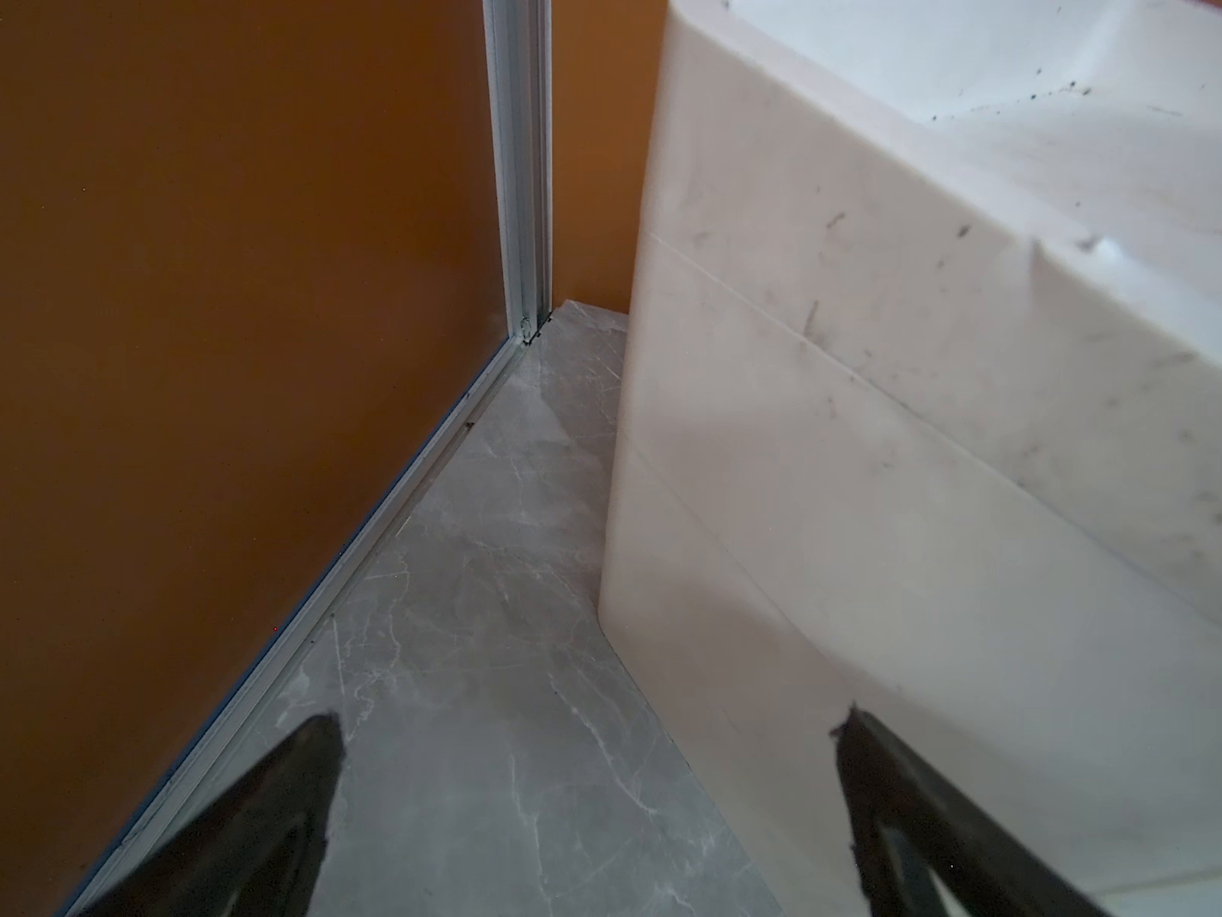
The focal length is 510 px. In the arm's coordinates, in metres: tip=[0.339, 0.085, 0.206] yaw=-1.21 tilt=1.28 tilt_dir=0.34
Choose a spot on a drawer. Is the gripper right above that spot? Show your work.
Drawer: at (908, 477)
Going straight down, the gripper lands at: (570, 906)
Gap right in the picture ≈ 0.064 m
Gap up in the picture ≈ 0.040 m
Picture right, in the arm's axes = (cos(yaw), sin(yaw)) = (cos(-1.21), sin(-1.21)) = (0.353, -0.936)
Picture up, in the arm's axes = (-sin(yaw), cos(yaw)) = (0.936, 0.353)
Move = gap right × picture right + gap up × picture up = 0.064 × (0.353, -0.936) + 0.040 × (0.936, 0.353) = (0.060, -0.046) m
New position = tip + move = (0.339, 0.085) + (0.060, -0.046) = (0.399, 0.039) m
Distance to move = √(0.060² + (-0.046)²) = 0.076 m
Lined up (within 0.02 m)? 0.076 ≥ 0.02, so no
